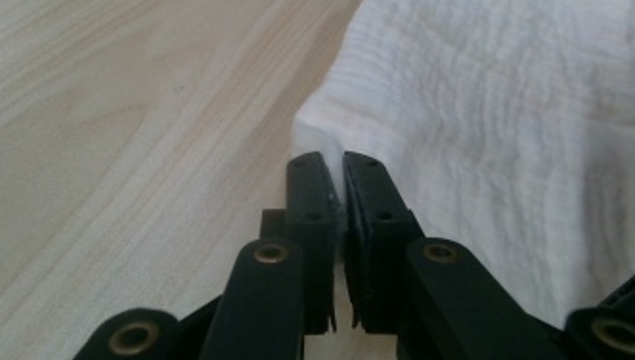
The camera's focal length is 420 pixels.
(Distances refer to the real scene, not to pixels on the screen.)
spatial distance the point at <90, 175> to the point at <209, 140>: 3.8 cm
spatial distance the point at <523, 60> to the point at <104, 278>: 19.9 cm
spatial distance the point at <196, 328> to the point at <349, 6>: 16.7 cm
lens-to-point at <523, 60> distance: 20.1 cm
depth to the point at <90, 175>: 12.0 cm
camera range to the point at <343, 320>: 11.3 cm
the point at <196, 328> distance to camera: 6.4 cm
